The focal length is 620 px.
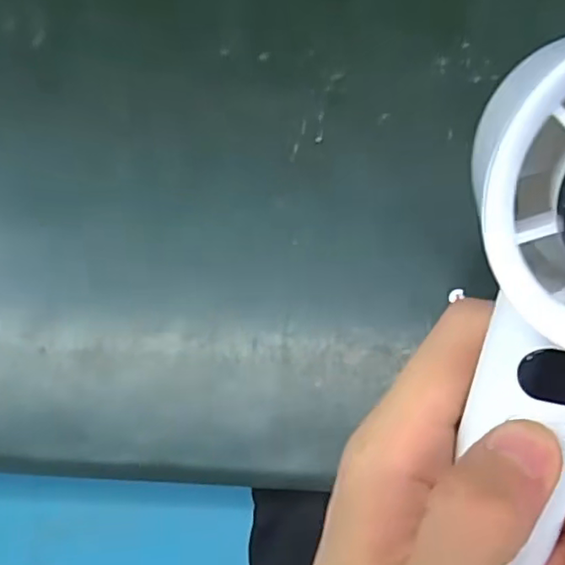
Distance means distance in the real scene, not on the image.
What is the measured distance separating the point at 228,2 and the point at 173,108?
0.04 m

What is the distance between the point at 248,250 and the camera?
0.773ft

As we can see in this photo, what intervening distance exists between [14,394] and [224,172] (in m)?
0.11

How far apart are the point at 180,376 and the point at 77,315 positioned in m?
0.04

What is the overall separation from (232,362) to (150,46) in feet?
0.40

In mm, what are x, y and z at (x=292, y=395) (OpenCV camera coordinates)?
(5, 41, 219)

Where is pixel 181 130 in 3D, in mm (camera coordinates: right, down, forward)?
(-32, -52, 252)

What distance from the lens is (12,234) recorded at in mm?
254

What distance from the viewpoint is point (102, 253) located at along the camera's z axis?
246mm

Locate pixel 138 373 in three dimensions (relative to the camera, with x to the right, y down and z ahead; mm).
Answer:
(-48, 35, 236)

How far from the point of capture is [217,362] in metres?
0.23

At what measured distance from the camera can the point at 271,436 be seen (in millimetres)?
218

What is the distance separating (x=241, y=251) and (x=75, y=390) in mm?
76

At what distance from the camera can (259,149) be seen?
24.3 centimetres

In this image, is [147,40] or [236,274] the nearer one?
[236,274]

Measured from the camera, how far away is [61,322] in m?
0.25

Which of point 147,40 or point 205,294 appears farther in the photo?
point 147,40

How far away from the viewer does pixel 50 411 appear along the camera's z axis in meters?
0.24

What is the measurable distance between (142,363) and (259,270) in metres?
0.05

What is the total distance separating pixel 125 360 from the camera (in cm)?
23.8
